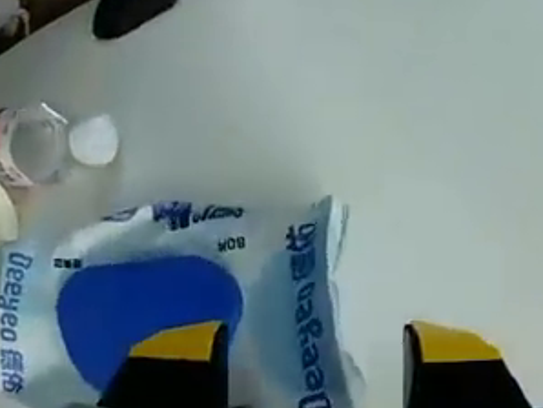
Question: Does the camera see the spot at pixel (106, 188) from a shorter distance than the mouse at (135, 2)?
Answer: yes

Question: Judging by depth only, is the spot at pixel (531, 203) nearer to the viewer than the spot at pixel (538, 403)?
Answer: no

Question: Camera distance of the spot at pixel (414, 266)? Tell me briefly.
Answer: Along the camera's viewing axis, the spot at pixel (414, 266) is 16.6 cm out.

Question: Tell me if the spot at pixel (177, 243) is beyond 9 cm from the camera.
Answer: yes

Question: In this picture, how far from the camera is the spot at pixel (374, 175)? Tell me briefly.
Answer: Along the camera's viewing axis, the spot at pixel (374, 175) is 19.5 cm out.

Question: Please tell me the depth of the spot at pixel (398, 385) as seen from the camera. Tell me briefly.
Answer: The spot at pixel (398, 385) has a depth from the camera of 14.3 cm.

